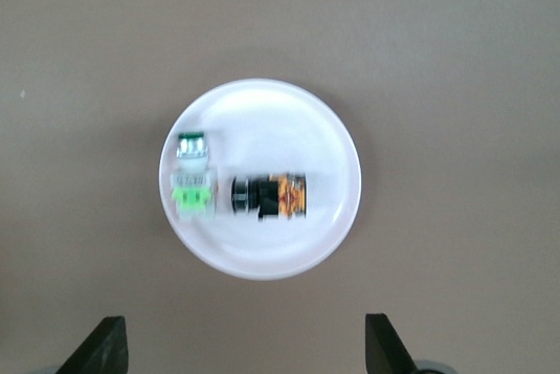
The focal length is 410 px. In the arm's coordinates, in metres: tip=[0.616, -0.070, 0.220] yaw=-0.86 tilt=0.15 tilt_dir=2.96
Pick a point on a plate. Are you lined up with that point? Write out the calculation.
Plate: at (264, 126)
Where the gripper would land: (284, 194)
Offset right in the image ≈ -0.021 m
Offset up in the image ≈ 0.059 m
Image right, in the arm's axes = (cos(yaw), sin(yaw)) = (cos(-0.86), sin(-0.86)) = (0.652, -0.758)
Image up, in the arm's axes = (-sin(yaw), cos(yaw)) = (0.758, 0.652)
Move = offset right × image right + offset up × image up = -0.021 × (0.652, -0.758) + 0.059 × (0.758, 0.652) = (0.031, 0.054) m
New position = tip + move = (0.616, -0.070) + (0.031, 0.054) = (0.647, -0.016) m
Distance to move = √(0.031² + 0.054²) = 0.062 m
Lined up (within 0.02 m)? 0.062 ≥ 0.02, so no
